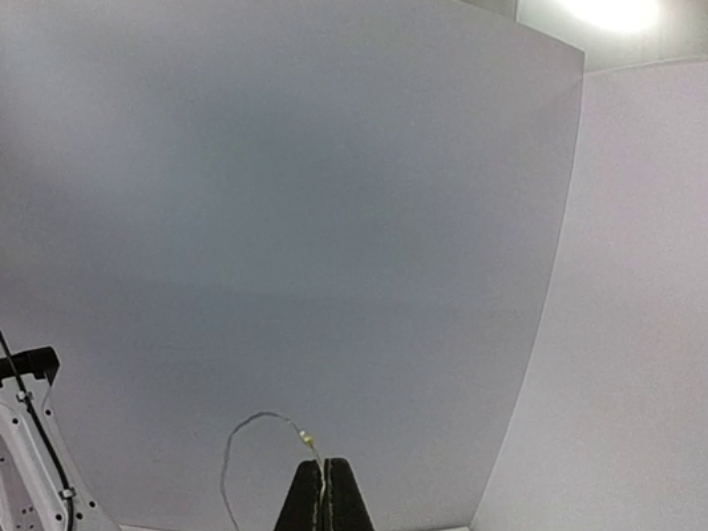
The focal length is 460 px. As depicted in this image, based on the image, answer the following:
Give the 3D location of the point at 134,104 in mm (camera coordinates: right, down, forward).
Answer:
(-293, -216, 538)

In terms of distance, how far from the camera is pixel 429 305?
0.713 m

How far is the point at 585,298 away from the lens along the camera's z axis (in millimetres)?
680

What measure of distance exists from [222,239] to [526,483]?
26.61 inches

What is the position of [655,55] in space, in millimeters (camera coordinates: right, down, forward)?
(545, -366, 635)

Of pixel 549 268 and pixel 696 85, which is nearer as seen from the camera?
pixel 696 85

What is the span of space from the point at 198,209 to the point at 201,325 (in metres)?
0.168

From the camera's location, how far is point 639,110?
58.0 centimetres

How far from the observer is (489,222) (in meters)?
0.709

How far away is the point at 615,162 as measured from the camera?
0.633 meters

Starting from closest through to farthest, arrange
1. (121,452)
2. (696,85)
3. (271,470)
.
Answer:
(696,85), (121,452), (271,470)

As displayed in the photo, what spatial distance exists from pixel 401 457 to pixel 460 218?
1.410 ft

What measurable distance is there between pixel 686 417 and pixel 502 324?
1.169 feet

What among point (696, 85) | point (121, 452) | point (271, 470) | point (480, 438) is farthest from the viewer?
point (480, 438)

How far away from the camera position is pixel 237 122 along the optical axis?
580mm

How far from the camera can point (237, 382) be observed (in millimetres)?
662

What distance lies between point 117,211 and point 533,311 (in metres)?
0.692

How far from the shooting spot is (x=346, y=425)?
0.725 metres

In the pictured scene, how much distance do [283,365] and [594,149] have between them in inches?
24.17

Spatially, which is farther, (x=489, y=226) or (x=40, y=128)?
(x=489, y=226)

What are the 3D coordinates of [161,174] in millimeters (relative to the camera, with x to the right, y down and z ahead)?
(-259, -122, 569)

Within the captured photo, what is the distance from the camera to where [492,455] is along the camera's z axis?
82.9 cm

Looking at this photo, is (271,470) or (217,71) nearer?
(217,71)
